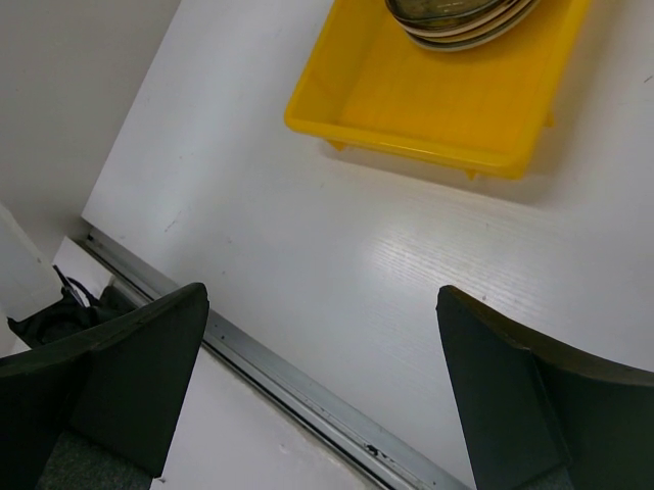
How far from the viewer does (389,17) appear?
456 millimetres

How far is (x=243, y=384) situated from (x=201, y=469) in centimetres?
10.2

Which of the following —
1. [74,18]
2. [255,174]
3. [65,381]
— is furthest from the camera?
[74,18]

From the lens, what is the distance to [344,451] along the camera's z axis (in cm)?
35.8

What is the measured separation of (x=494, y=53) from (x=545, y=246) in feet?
0.636

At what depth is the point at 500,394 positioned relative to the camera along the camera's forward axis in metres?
0.092

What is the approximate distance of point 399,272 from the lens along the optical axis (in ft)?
1.219

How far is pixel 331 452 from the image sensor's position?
0.356 m

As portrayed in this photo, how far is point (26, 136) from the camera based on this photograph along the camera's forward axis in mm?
625

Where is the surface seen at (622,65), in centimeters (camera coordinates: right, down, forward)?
(23.0, -14.2, 31.9)

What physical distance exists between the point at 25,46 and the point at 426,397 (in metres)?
0.733

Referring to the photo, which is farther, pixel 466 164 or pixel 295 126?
pixel 295 126

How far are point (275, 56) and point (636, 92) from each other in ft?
1.378

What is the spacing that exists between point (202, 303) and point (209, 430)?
34.5 cm

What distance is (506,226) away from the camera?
0.333m

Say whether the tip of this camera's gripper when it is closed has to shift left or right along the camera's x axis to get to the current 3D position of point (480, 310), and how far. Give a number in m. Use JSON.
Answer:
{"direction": "right", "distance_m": 0.047}

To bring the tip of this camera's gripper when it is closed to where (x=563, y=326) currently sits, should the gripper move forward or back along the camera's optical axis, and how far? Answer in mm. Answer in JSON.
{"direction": "forward", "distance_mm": 144}

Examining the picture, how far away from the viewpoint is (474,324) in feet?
0.357

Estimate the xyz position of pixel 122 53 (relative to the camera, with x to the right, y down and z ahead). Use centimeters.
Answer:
(-37.2, -32.8, 68.9)

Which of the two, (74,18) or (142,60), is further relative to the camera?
(142,60)

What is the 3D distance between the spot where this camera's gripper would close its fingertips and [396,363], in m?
0.227

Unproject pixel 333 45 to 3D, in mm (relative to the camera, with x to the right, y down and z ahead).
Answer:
(-3, -210, 425)

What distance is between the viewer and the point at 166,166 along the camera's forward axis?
0.614m

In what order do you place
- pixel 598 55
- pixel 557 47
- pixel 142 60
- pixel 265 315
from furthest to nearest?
pixel 142 60 > pixel 265 315 > pixel 598 55 > pixel 557 47

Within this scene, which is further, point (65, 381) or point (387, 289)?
point (387, 289)

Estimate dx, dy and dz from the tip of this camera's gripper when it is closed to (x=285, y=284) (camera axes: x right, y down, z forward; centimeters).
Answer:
(-4.9, 2.7, 28.7)

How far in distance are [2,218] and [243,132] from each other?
0.931 feet
